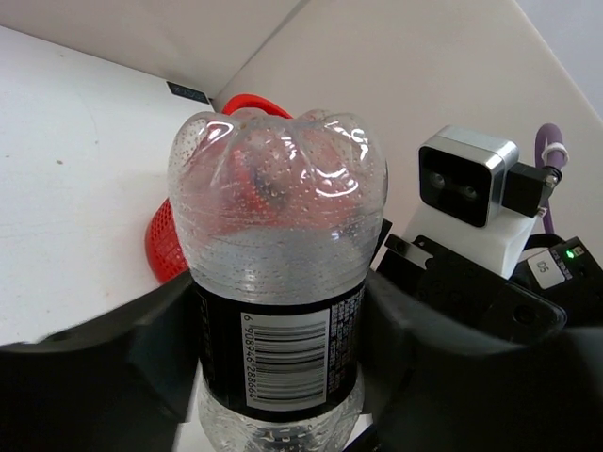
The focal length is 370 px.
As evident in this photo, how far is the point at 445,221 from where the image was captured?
0.665ft

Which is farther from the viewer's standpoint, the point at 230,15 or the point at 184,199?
the point at 230,15

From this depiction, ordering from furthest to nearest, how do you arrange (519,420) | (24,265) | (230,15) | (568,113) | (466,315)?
(230,15) > (568,113) > (24,265) > (466,315) > (519,420)

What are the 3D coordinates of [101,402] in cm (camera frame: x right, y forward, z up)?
(-3.3, 6.3, -3.0)

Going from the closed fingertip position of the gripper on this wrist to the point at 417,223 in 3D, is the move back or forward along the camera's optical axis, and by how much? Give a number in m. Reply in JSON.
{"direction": "forward", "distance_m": 0.064}

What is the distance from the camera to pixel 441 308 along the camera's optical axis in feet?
0.612

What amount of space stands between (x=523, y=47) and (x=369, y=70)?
0.833 feet

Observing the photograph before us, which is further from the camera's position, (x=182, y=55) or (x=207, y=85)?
(x=207, y=85)

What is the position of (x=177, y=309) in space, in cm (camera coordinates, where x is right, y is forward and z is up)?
(-3.2, 10.1, -2.2)

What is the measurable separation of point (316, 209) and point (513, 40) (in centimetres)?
65.8

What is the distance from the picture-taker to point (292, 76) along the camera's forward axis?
80.5 cm

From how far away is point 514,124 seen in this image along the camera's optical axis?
58.6 cm

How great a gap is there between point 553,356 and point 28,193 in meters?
0.496

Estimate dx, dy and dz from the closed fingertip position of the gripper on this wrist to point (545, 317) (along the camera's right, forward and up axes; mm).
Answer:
(109, 1, -20)

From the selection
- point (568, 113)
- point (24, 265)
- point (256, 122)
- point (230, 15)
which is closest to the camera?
point (256, 122)

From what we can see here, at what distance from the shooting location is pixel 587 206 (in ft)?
1.788

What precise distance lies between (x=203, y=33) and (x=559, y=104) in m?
0.615

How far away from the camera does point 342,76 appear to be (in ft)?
2.429

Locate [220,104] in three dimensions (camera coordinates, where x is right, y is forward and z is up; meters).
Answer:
(-0.177, 0.891, 0.303)

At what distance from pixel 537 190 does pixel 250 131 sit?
147mm

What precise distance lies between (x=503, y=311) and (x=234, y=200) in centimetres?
13.5

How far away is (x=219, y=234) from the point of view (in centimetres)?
9.4

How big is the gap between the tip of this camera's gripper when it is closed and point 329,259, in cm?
5.5

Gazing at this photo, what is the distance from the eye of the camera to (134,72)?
66.4cm

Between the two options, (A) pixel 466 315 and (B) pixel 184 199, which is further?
(A) pixel 466 315

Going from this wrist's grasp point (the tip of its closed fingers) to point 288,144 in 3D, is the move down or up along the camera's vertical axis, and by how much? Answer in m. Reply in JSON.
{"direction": "up", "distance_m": 0.038}

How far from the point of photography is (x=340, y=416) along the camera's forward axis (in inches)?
4.58
